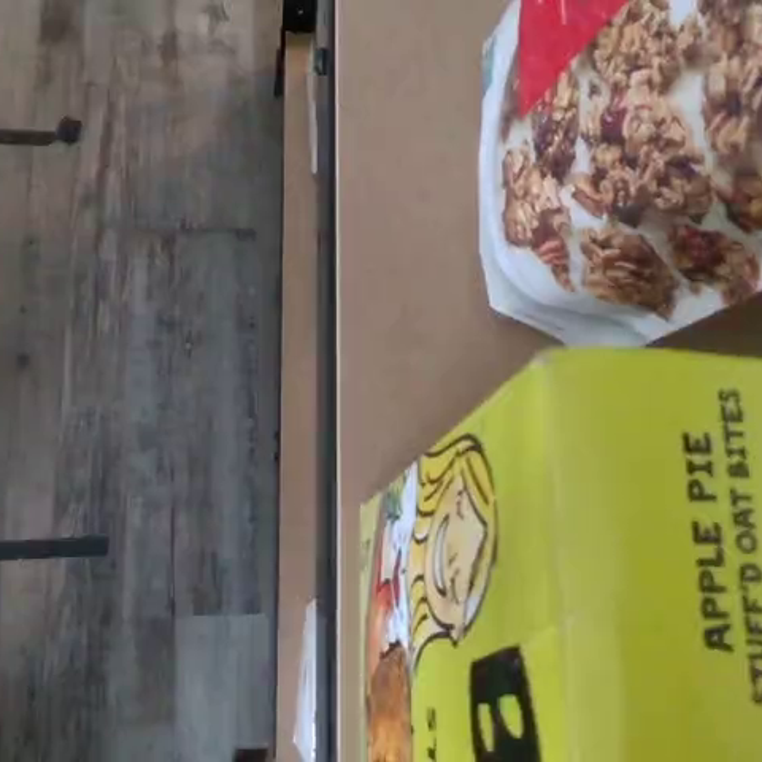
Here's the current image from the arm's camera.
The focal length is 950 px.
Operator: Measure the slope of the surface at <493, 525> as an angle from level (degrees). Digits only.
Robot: 86
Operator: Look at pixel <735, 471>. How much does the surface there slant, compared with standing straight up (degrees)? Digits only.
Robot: 88
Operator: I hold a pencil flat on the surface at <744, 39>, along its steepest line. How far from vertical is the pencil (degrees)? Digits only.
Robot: 12
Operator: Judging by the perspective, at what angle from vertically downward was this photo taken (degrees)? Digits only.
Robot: 18
